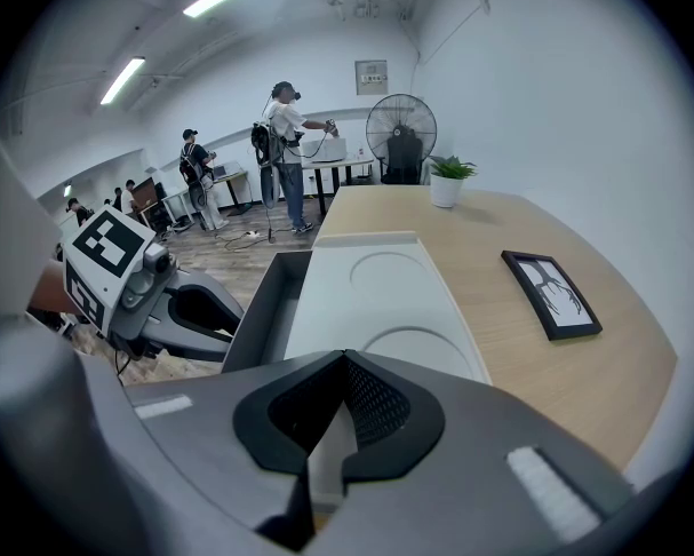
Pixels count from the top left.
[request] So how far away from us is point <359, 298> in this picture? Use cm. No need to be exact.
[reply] Close to 16 cm.
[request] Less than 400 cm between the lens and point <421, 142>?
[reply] Yes.
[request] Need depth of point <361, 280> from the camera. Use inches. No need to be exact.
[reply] 7 in.
